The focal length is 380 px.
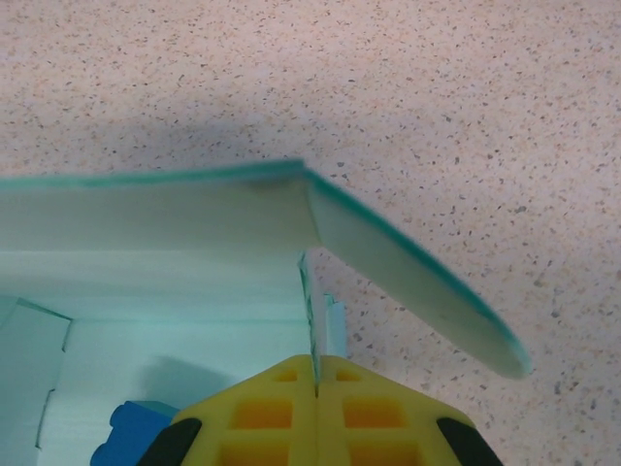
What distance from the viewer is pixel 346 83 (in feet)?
0.87

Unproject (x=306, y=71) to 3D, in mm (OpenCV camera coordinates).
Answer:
(-4, -119, 271)

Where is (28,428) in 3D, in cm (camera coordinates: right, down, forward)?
(-13.8, 9.3, 18.3)

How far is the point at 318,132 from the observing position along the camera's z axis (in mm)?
249

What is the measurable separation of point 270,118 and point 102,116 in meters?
0.12

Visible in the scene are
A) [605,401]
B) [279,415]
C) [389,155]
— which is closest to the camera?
[279,415]

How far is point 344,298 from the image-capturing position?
0.671ft

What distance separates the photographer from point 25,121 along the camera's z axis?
0.27 m

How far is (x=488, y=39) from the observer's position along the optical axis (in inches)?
10.75

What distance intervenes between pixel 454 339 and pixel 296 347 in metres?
0.08

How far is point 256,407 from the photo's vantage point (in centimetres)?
7.2

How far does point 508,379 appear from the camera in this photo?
0.18 meters

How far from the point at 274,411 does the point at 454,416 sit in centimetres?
3.3

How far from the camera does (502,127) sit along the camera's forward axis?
24.2 centimetres

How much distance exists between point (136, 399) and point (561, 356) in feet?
0.70

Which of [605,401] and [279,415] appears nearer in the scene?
[279,415]

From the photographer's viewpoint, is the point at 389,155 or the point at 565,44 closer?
the point at 389,155

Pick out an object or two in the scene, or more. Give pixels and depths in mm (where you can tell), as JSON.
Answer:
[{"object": "blue cube", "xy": [131, 437], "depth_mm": 158}, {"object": "paper box", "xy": [174, 291]}]
